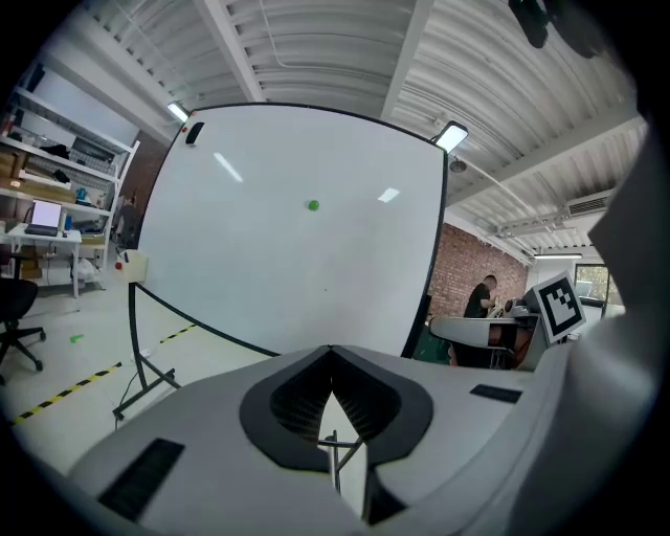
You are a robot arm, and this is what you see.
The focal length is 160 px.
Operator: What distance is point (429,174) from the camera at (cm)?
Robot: roughly 47.9 cm
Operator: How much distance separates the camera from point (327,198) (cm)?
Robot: roughly 46.2 cm
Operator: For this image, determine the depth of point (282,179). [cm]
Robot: roughly 45.4 cm
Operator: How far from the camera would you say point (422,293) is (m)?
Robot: roughly 0.483 m
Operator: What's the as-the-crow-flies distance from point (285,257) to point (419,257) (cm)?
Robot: roughly 42.4 cm
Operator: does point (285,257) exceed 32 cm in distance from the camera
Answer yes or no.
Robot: yes
